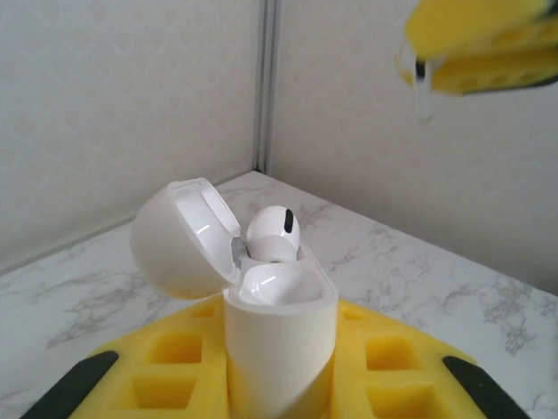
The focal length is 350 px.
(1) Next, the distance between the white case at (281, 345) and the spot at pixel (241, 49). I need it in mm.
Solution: 777 millimeters
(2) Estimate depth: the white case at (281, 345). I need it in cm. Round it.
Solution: 5 centimeters
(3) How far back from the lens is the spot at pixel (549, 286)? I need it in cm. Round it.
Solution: 62 centimeters
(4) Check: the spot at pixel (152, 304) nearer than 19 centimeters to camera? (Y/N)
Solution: N
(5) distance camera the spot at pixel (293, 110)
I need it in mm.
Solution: 826 millimeters
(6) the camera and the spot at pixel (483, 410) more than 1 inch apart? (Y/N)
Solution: Y
